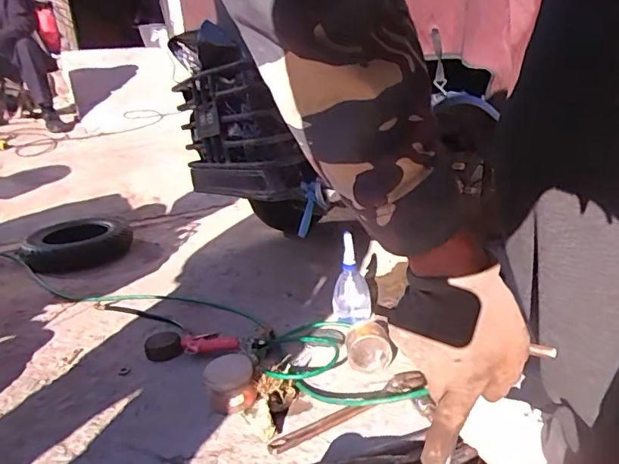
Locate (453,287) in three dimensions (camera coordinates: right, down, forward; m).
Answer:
(0.118, 0.046, 0.410)

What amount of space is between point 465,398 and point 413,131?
21.7 cm

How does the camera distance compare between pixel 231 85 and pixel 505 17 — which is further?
pixel 505 17

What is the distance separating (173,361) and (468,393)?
0.740 metres

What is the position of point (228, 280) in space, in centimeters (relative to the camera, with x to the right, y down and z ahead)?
(-22.7, 13.8, 140.7)

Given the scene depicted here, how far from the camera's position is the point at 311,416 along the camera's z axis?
2.718ft

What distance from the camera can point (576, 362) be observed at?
0.486 m

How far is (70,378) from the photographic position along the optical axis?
99.1 cm

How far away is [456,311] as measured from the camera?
1.340 ft

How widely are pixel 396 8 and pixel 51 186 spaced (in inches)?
86.01

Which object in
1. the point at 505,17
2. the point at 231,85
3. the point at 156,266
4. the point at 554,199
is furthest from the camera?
the point at 156,266

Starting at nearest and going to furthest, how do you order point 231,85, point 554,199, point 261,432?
point 554,199, point 261,432, point 231,85

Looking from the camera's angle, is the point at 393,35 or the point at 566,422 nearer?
the point at 393,35

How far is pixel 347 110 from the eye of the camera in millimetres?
342

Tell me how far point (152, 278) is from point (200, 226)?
0.441 m

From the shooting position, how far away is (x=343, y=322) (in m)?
1.123

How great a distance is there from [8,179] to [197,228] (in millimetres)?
1105

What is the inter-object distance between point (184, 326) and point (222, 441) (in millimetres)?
398

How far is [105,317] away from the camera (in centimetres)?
122.9

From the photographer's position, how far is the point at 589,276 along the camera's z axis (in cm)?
45.3

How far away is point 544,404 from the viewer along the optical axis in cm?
64.5

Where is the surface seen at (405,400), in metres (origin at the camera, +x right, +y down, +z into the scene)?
(0.156, 0.276, 0.816)

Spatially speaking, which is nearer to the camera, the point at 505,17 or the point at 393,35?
the point at 393,35
